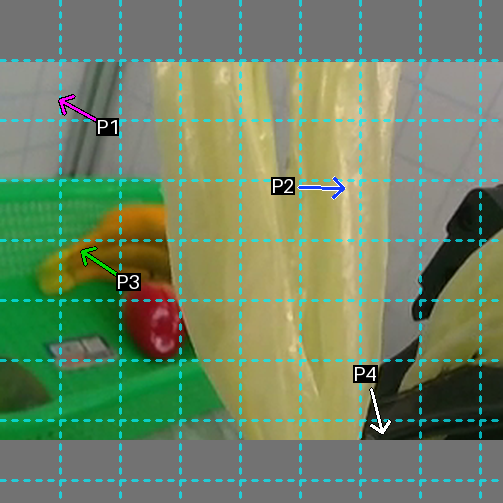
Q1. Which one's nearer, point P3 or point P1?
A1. point P3

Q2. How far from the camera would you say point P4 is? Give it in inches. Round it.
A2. 5

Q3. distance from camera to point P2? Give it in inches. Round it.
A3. 3

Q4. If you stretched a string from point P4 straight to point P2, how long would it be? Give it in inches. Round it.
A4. 3

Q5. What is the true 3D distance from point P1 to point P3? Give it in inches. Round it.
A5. 11

